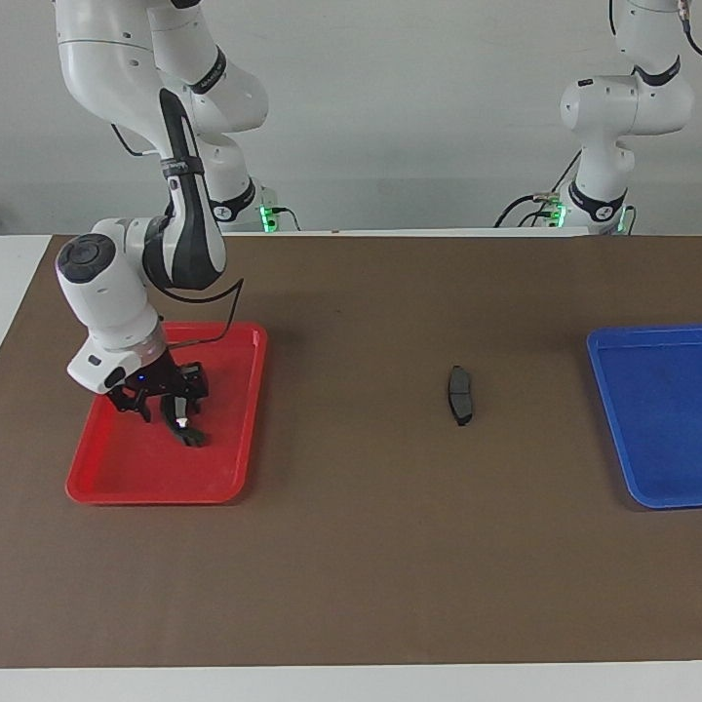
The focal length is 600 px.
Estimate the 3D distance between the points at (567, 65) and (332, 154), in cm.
71.3
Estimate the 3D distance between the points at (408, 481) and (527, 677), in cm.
31.3
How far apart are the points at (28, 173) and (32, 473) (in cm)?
128.5
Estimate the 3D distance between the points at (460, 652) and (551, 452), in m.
0.333
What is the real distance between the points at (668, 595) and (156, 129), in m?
0.929
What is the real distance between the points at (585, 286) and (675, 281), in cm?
18.0
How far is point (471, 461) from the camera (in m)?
0.956
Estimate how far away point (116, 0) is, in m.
0.714
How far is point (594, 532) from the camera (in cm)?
89.3
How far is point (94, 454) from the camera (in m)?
0.935
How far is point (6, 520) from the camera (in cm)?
88.4
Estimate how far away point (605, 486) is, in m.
0.936
